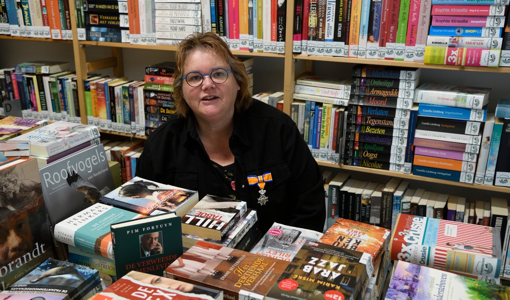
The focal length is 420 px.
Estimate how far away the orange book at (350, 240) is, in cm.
113.4
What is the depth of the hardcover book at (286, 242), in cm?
116.8
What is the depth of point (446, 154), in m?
2.086
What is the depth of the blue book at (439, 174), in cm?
212.7
